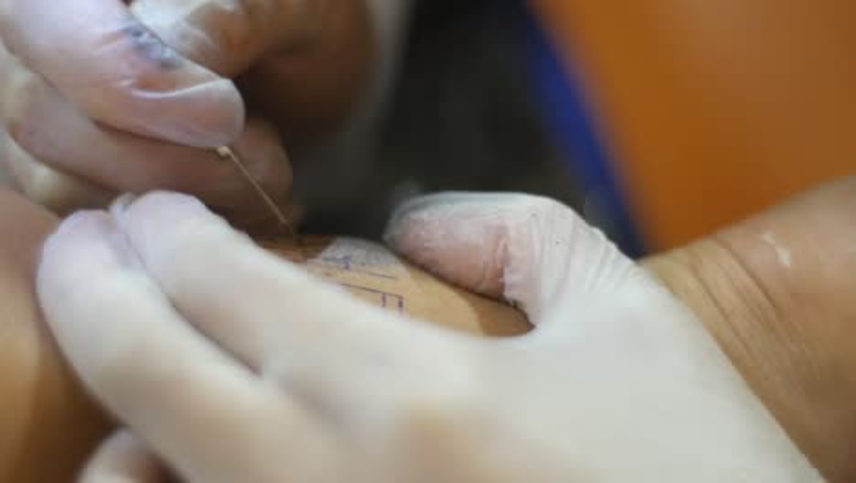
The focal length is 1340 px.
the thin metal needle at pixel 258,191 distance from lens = 0.303 m.
